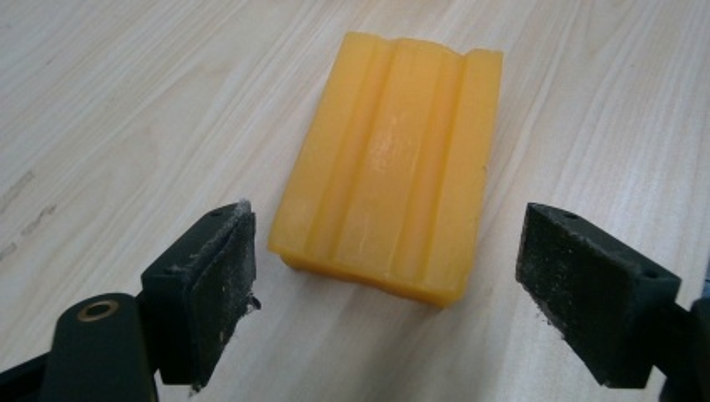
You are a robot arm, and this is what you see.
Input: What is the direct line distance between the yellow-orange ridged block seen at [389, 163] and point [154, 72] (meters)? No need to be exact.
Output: About 0.16 meters.
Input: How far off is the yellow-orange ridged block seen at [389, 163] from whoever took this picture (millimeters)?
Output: About 135 millimeters.
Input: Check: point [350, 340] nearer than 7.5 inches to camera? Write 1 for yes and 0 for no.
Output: 1
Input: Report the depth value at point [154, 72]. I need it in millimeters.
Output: About 208 millimeters.
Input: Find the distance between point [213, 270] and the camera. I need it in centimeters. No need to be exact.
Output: About 7 centimeters.
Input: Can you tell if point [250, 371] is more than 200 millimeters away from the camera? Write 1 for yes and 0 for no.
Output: 0
